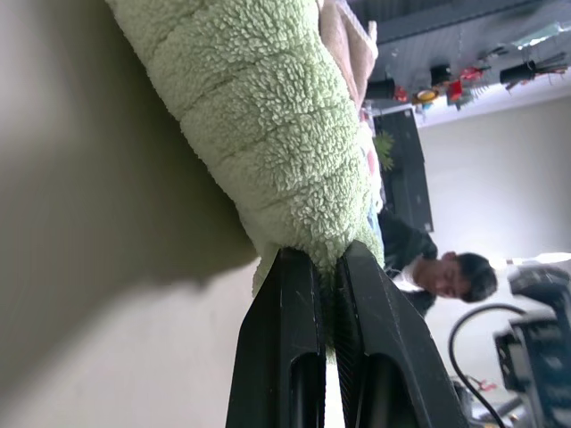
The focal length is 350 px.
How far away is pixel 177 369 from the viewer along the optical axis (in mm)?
99

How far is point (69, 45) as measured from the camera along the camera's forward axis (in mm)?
80

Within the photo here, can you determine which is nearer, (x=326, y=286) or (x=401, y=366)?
(x=401, y=366)

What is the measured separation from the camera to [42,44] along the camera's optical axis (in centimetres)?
7.5

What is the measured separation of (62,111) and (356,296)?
0.247 ft

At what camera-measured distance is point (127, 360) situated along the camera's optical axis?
8.5 centimetres

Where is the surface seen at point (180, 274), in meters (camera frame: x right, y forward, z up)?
(-0.031, 0.103, -0.017)

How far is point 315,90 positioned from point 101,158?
0.174 feet

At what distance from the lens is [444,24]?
1004 mm

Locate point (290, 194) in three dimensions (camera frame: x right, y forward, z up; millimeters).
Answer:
(1, 79, 5)

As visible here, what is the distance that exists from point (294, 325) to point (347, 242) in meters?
0.027

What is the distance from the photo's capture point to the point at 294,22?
0.076m

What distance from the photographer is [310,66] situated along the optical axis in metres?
0.078

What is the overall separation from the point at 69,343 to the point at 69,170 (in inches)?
1.46

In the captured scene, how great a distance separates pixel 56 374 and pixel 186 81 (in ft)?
0.218

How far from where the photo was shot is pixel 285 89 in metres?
0.076

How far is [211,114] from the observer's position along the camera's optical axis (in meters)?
0.077

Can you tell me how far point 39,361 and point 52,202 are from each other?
1.25 inches

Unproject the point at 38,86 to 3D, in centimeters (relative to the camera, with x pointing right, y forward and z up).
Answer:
(-5.2, 7.4, 2.8)
